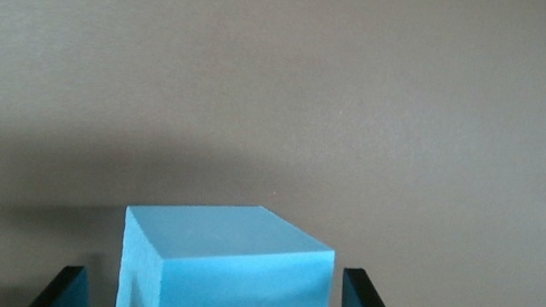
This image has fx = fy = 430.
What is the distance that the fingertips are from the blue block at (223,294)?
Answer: The blue block at (223,294) is 38 millimetres away.
